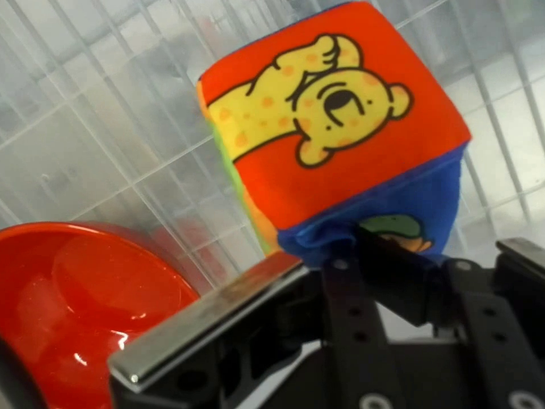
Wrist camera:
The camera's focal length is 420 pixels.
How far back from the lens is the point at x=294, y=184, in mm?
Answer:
~141 mm
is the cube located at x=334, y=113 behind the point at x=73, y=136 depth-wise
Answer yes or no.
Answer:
no
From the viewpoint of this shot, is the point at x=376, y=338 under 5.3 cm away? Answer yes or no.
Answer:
no
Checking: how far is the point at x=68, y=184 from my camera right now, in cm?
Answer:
~26.6 cm
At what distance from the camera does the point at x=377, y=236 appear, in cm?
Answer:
~14.4 cm
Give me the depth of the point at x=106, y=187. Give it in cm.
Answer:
~26.5 cm
